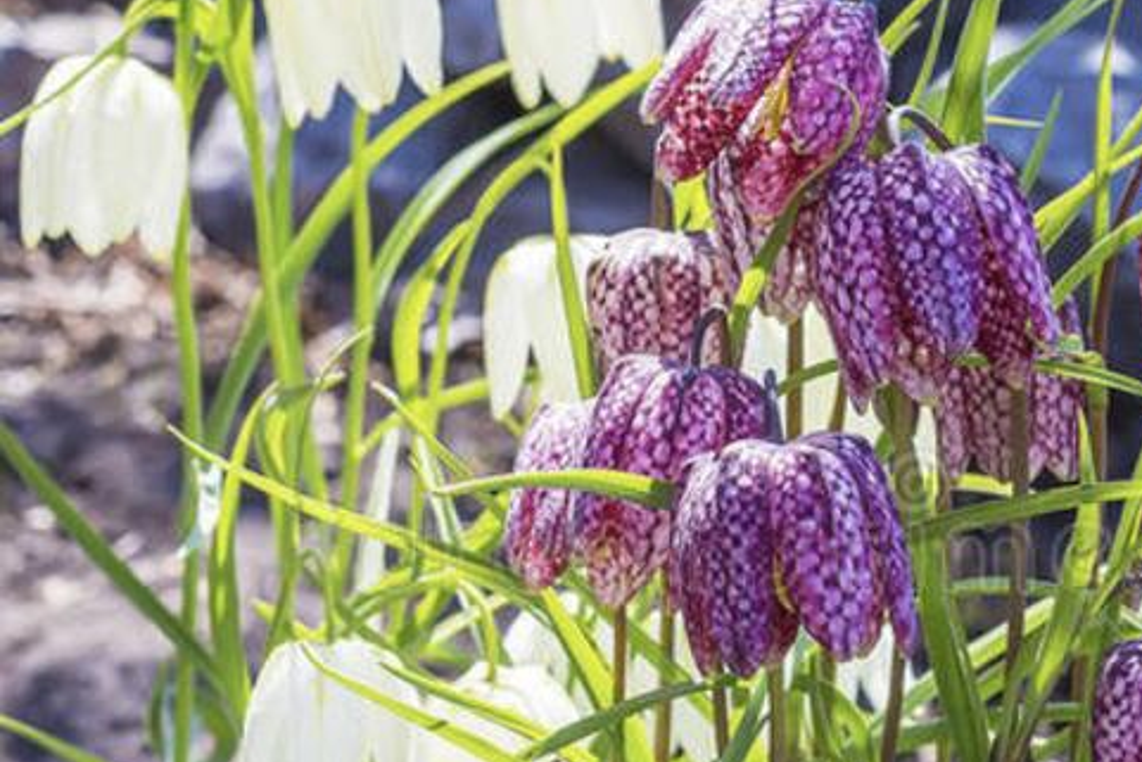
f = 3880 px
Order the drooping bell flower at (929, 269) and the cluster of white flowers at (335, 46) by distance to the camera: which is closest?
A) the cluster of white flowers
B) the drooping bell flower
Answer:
B)
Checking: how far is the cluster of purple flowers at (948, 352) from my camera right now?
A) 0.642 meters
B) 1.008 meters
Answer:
A)
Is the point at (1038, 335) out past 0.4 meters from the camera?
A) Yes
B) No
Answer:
A)
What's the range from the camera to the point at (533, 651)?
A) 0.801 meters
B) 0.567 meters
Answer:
A)
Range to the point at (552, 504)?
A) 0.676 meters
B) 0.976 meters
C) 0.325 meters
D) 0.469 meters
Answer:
A)
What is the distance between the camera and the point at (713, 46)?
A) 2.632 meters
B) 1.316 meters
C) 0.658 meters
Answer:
C)
